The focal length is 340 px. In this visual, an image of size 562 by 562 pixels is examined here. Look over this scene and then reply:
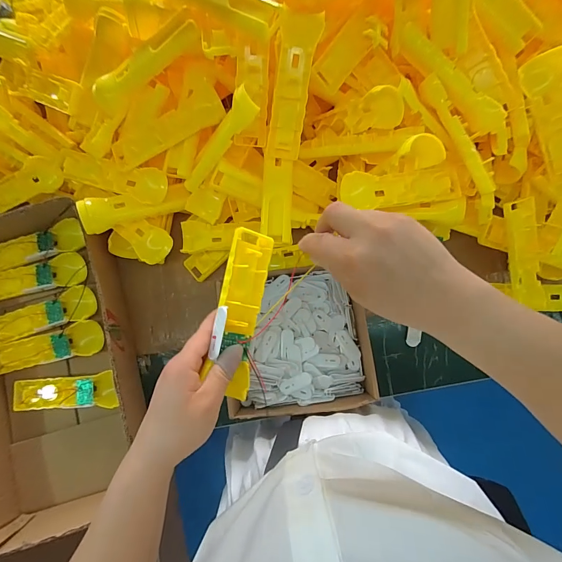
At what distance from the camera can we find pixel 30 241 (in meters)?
0.520

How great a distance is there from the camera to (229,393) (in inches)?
12.67

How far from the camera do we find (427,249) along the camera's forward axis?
22.5cm

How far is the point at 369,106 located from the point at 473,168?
0.503ft

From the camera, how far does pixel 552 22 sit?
1.447 feet

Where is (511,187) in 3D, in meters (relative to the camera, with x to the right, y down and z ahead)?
(0.351, -0.142, 0.510)

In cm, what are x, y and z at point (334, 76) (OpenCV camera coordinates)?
(7.0, -26.5, 43.5)

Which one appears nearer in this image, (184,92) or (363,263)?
(363,263)

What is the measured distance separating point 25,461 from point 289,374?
408 mm

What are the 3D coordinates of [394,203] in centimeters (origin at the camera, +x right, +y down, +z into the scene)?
(14.3, -9.8, 42.4)

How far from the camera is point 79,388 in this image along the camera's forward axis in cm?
47.9

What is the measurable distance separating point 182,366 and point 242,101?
0.303m

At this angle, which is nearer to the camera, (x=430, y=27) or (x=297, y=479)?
(x=297, y=479)

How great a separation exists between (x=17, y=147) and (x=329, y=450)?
0.640 m

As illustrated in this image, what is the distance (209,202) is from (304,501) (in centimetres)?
39.6

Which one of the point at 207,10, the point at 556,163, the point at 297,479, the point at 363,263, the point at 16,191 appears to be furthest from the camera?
the point at 16,191

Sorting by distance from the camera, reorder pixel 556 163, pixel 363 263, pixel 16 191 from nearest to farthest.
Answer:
pixel 363 263
pixel 556 163
pixel 16 191

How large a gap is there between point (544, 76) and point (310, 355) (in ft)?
1.530

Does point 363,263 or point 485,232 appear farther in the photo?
point 485,232

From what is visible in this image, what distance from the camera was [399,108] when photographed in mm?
413

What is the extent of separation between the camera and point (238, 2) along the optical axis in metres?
0.388

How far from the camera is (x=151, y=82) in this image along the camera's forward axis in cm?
45.0

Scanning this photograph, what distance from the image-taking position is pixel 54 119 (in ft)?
1.944
